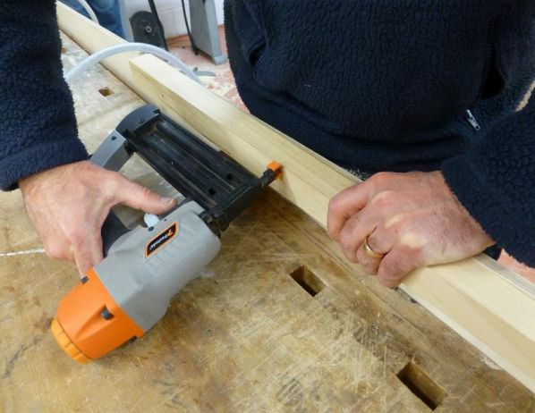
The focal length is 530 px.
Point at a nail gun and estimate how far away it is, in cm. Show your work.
Pixel: (158, 242)
Edge pixels: (81, 362), (205, 144)
Span in the image = √((205 - 81)² + (362 - 144)²) = 251 px
True span ≈ 21.0 cm
Distance from the camera = focal length · true span / span in the image = 530 · 21.0 / 251 = 44.3 cm
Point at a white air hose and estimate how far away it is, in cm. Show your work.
Pixel: (130, 48)
Edge pixels: (65, 75), (182, 61)
Span in the image = √((182 - 65)² + (75 - 61)²) = 118 px
True span ≈ 15.0 cm
Distance from the camera = focal length · true span / span in the image = 530 · 15.0 / 118 = 67.4 cm
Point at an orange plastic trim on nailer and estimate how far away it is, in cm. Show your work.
Pixel: (92, 320)
Edge pixels: (68, 293), (118, 346)
Span in the image = √((118 - 68)² + (346 - 293)²) = 73 px
True span ≈ 5.7 cm
Distance from the camera = focal length · true span / span in the image = 530 · 5.7 / 73 = 41.4 cm
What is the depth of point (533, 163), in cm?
35.4
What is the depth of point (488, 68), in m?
0.46
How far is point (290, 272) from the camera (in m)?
0.50
